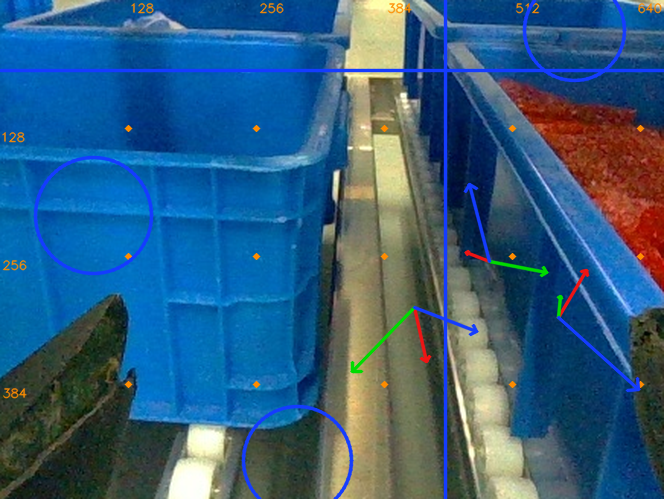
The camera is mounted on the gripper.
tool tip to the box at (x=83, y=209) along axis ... 16.9 centimeters.
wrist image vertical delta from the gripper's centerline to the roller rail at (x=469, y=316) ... 26.3 centimeters down.
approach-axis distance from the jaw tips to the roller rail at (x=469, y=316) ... 28.0 centimeters.
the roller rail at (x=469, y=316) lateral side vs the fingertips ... Right.
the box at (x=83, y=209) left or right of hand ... Left.
